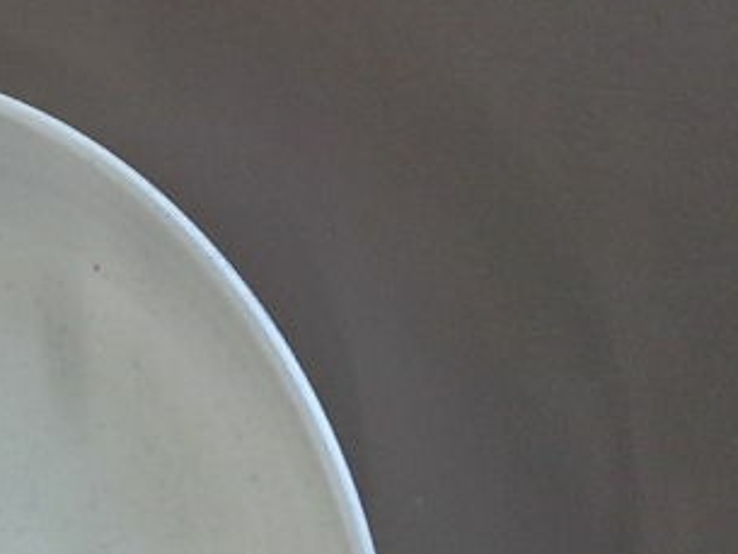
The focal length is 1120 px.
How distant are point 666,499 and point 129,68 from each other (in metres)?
0.12

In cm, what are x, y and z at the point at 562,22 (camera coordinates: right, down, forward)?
(3.0, -4.0, 17.6)

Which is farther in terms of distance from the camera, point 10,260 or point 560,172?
point 10,260

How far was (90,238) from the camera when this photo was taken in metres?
0.19

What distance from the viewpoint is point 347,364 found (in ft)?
0.63

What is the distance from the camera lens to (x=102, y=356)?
19.9cm

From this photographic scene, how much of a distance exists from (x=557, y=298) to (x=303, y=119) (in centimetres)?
5.1

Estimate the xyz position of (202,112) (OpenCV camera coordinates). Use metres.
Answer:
(-0.030, -0.029, 0.196)

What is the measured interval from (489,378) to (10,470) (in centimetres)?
9.2

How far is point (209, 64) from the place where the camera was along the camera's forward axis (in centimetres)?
19.5

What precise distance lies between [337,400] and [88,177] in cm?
5.7

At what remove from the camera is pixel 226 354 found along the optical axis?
0.618 feet

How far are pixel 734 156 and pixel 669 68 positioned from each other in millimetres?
16

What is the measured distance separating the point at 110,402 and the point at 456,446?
2.43 inches

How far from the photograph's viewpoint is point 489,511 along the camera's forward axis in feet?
0.62

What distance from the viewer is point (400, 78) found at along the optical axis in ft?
0.61

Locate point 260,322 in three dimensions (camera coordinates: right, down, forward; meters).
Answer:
(-0.018, 0.008, 0.185)

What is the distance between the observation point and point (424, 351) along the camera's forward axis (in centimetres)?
18.9

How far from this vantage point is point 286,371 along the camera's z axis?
0.18 metres

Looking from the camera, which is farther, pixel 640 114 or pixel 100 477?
pixel 100 477

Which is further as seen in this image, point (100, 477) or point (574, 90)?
point (100, 477)
